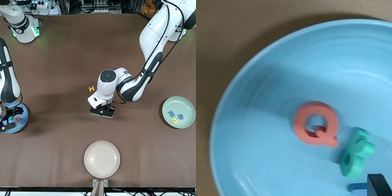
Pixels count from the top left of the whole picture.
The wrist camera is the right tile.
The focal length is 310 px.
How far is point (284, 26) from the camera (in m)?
0.21
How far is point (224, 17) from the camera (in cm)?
21.4
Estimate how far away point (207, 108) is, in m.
0.23
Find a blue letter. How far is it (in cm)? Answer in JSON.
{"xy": [361, 195], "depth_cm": 24.2}
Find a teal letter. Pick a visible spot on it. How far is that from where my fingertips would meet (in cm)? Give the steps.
Where the fingertips would meet: at (277, 178), depth ≈ 16.4 cm
Teal letter: at (357, 153), depth ≈ 21.8 cm
Forward = object depth - fingertip depth = 21.8 - 16.4 = 5.4 cm
Right of the fingertips ≈ 5.3 cm
Down from the fingertips ≈ 0.2 cm
Distance = √(forward² + right² + down²) = √(5.4² + 5.3² + 0.2²) = 7.6 cm
